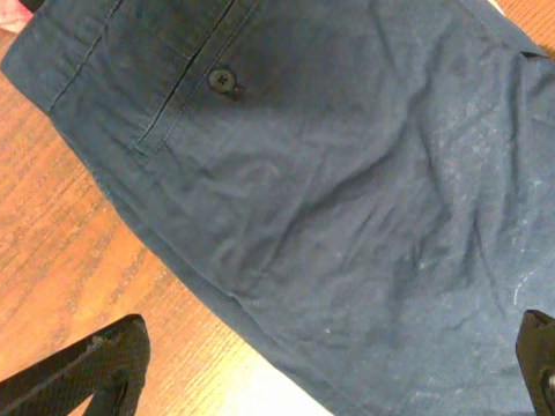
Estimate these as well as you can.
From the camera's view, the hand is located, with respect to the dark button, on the right.
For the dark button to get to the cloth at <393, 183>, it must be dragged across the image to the right.
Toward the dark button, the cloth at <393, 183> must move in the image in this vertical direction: up.
